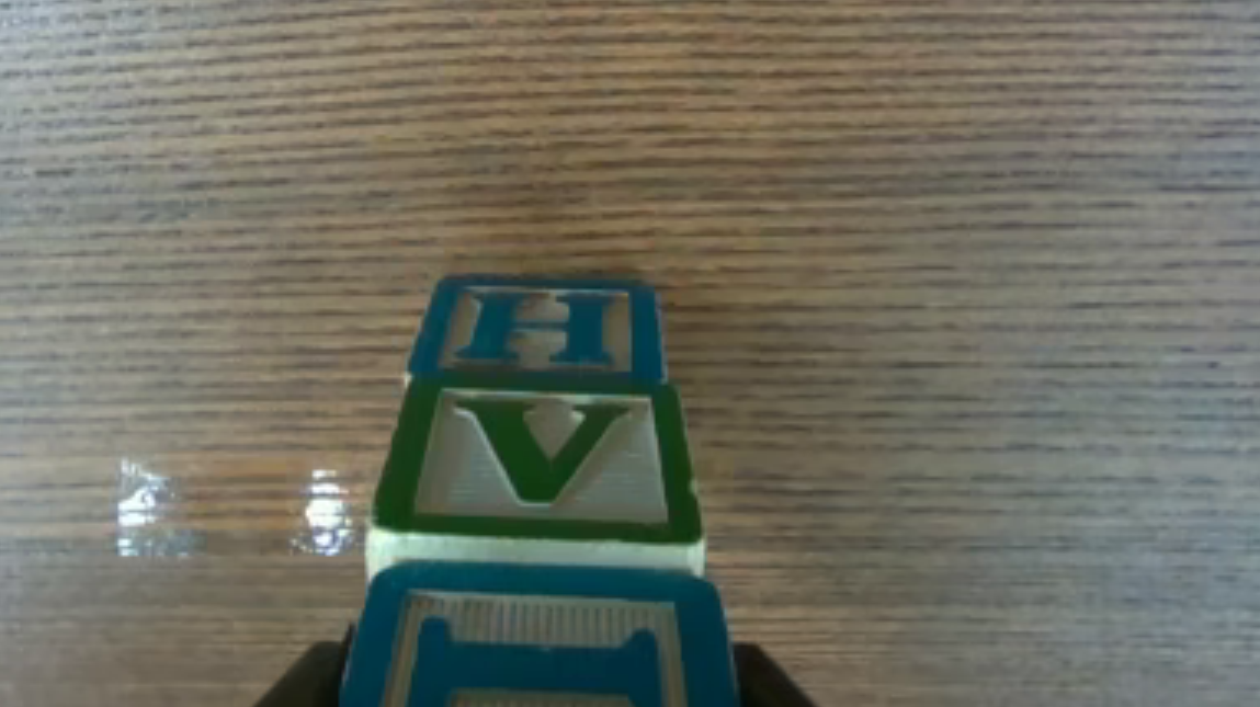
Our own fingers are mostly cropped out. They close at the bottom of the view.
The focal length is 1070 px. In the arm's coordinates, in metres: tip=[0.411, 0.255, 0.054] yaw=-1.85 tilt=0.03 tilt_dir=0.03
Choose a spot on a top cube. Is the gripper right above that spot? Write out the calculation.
Top cube: pixel (560, 327)
Where the gripper would land: (545, 371)
Gap right in the image ≈ 0.002 m
Gap up in the image ≈ 0.016 m
Image right, in the arm's axes = (cos(yaw), sin(yaw)) = (cos(-1.85), sin(-1.85)) = (-0.276, -0.961)
Image up, in the arm's axes = (-sin(yaw), cos(yaw)) = (0.961, -0.276)
Move = gap right × image right + gap up × image up = 0.002 × (-0.276, -0.961) + 0.016 × (0.961, -0.276) = (0.015, -0.006) m
Target = tip + move = (0.411, 0.255) + (0.015, -0.006) = (0.426, 0.249) m
Distance to move = √(0.015² + (-0.006)²) = 0.016 m
Lined up (within 0.02 m)? 0.016 < 0.02, so yes
